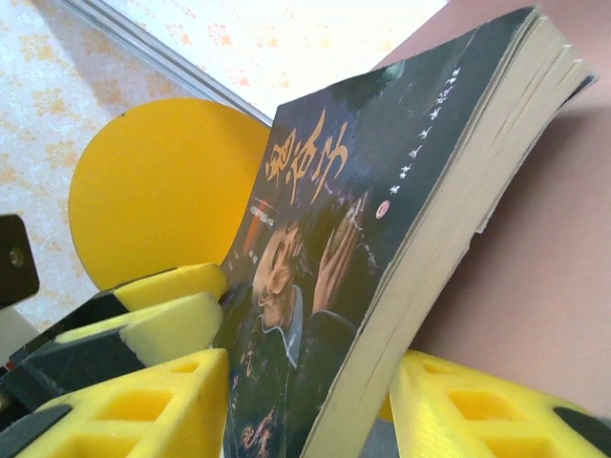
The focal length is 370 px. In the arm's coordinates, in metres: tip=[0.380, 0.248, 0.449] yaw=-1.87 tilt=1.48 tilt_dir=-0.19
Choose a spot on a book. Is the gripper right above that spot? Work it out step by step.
Book: at (391, 164)
Going straight down, the gripper lands at: (311, 366)
Offset right in the image ≈ 0.045 m
Offset up in the image ≈ 0.031 m
Image right, in the arm's axes = (cos(yaw), sin(yaw)) = (cos(-1.87), sin(-1.87)) = (-0.295, -0.956)
Image up, in the arm's axes = (-sin(yaw), cos(yaw)) = (0.956, -0.295)
Move = offset right * image right + offset up * image up = 0.045 * (-0.295, -0.956) + 0.031 * (0.956, -0.295) = (0.016, -0.052) m
New position = tip + move = (0.380, 0.248) + (0.016, -0.052) = (0.396, 0.196) m
Distance to move = sqrt(0.016^2 + (-0.052)^2) = 0.054 m
Lined up (within 0.02 m)? 0.054 >= 0.02, so no
